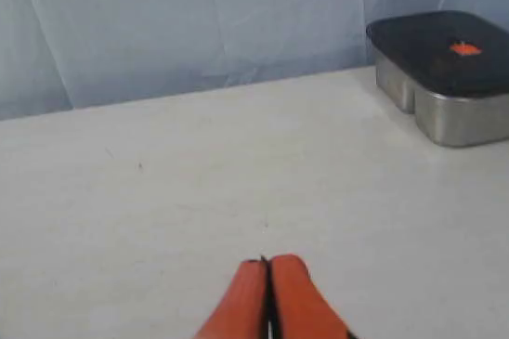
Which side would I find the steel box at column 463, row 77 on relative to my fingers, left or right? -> right
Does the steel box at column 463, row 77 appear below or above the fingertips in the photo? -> above
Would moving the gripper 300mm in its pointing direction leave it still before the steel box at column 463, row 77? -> yes
